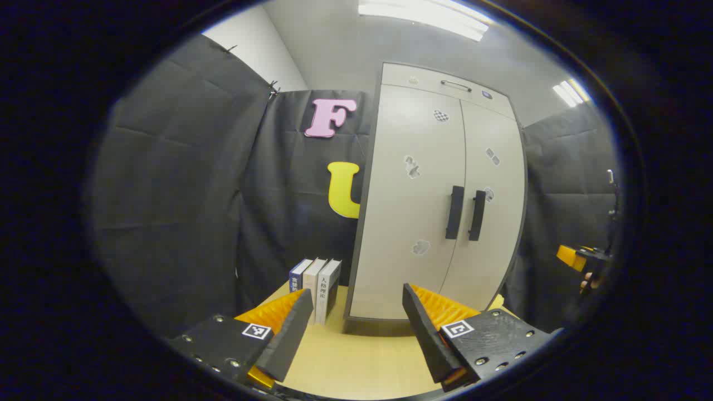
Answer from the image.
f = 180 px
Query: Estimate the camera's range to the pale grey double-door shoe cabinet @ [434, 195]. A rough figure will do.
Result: 43 cm.
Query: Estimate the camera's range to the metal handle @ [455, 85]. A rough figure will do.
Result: 41 cm.
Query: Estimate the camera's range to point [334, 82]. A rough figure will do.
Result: 181 cm.
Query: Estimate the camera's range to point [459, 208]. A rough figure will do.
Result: 39 cm.
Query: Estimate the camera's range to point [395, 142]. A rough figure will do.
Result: 44 cm.
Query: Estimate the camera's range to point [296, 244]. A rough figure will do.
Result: 97 cm.
